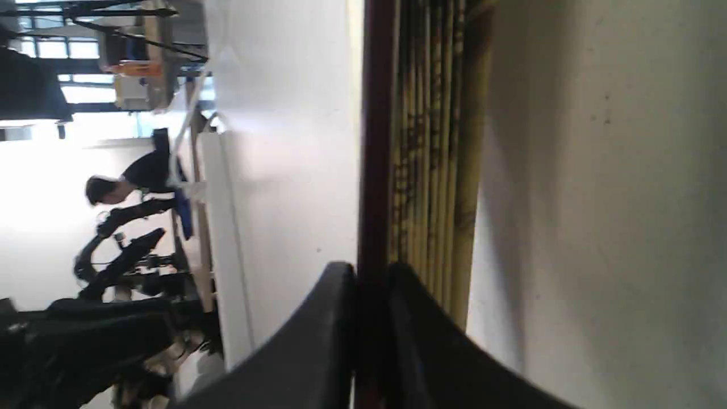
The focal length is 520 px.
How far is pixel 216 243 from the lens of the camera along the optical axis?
0.742 m

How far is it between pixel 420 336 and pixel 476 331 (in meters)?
0.124

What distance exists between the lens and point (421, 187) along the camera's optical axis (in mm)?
138

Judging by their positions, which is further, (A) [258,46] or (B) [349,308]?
(A) [258,46]

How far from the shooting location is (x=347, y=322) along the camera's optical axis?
0.089 meters

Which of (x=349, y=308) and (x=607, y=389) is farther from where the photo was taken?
(x=607, y=389)

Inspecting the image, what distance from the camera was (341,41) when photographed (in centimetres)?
29.2

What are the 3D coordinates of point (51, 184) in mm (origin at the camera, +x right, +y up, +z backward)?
(-2176, -67, -3559)

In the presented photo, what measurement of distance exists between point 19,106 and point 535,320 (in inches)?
146.49

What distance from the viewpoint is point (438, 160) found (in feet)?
0.460

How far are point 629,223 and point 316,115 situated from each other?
251mm

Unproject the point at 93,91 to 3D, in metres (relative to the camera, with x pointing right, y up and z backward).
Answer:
(-2.116, 0.635, -3.980)

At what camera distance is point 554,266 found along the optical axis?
15.3 centimetres

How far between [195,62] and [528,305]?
3.098 meters

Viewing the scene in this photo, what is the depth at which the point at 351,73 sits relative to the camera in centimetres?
28.3

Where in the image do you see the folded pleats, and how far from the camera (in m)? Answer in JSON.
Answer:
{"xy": [438, 142], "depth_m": 0.138}

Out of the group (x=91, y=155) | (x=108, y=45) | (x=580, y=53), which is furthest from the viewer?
(x=91, y=155)

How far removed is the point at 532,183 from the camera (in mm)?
157
